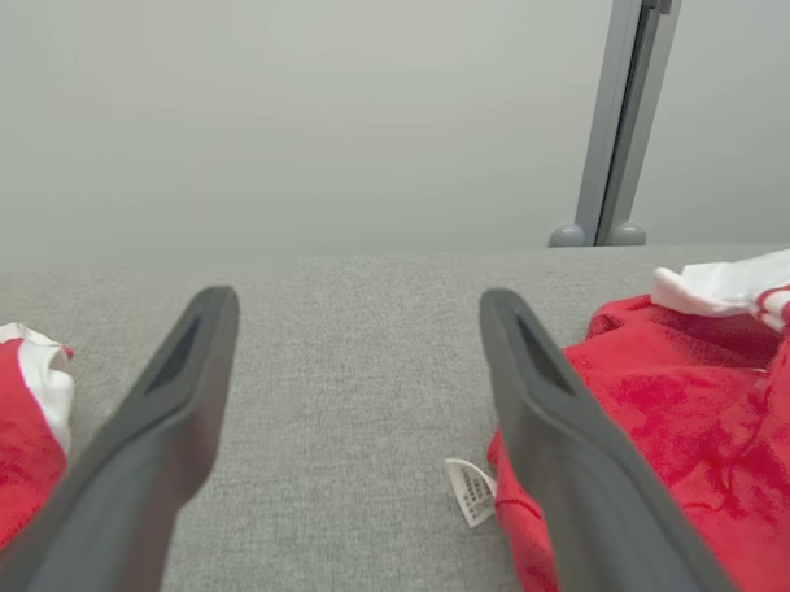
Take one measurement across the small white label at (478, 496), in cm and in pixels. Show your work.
Real span ≈ 2.3 cm
Endpoints: (462, 460), (488, 518)
Span in pixels = √((488 - 462)² + (518 - 460)²) = 64 px
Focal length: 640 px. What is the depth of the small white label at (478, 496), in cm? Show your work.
Depth = focal length · real span / span in pixels = 640 · 2.3 / 64 = 23.0 cm
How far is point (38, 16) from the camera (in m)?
0.594
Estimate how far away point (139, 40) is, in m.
0.610
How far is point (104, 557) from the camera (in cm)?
6.1
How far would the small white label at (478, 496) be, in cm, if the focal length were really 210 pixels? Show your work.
Depth = focal length · real span / span in pixels = 210 · 2.3 / 64 = 7.5 cm
